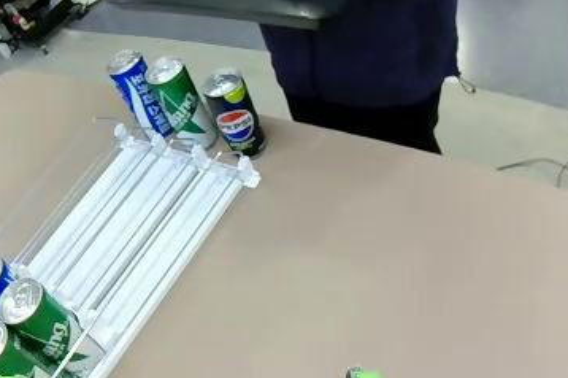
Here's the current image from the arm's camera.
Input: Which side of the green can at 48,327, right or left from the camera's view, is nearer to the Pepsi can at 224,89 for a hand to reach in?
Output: right
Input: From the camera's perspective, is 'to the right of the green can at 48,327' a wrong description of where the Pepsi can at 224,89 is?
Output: no
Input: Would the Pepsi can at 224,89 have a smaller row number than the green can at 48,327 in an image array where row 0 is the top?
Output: yes
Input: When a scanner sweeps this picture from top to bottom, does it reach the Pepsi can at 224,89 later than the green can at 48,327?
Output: no
